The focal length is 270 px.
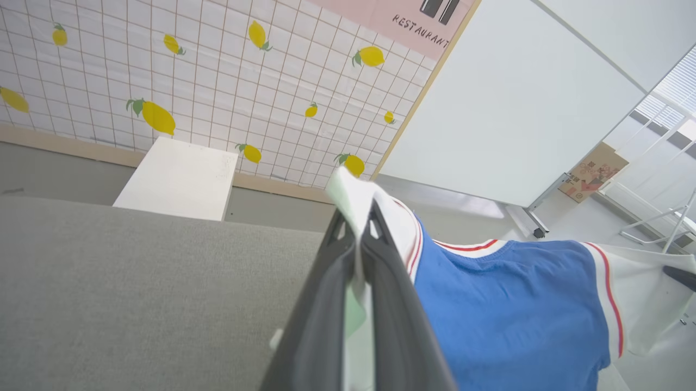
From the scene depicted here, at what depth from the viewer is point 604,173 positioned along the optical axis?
241.1 centimetres

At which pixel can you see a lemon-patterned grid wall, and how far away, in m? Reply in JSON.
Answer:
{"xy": [217, 82], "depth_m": 0.685}

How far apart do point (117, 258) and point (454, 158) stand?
126.2 cm

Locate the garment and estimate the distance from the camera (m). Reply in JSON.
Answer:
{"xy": [511, 314], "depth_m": 0.270}

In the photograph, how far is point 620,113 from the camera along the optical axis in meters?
1.235

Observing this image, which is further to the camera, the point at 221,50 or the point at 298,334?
the point at 221,50

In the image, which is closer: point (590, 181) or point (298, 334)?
point (298, 334)

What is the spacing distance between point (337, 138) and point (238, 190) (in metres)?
0.402

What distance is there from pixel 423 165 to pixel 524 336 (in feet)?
3.419

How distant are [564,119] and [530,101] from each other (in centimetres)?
25.9

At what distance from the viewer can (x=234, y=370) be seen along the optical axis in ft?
0.821

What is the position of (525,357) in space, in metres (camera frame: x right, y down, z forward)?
(0.177, 0.171, 0.252)

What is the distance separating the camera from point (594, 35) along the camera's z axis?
95.7 centimetres

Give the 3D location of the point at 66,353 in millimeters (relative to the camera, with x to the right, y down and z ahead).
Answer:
(-243, 146, 210)

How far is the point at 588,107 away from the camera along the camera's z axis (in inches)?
46.56

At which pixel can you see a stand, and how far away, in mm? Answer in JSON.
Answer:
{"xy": [516, 108], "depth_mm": 1125}

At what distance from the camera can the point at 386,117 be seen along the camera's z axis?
83.5cm

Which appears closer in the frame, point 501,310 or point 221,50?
point 501,310

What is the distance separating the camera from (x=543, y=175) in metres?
1.452

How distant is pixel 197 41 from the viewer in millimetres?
614

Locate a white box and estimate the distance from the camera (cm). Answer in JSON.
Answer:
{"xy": [176, 180], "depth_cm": 68.0}
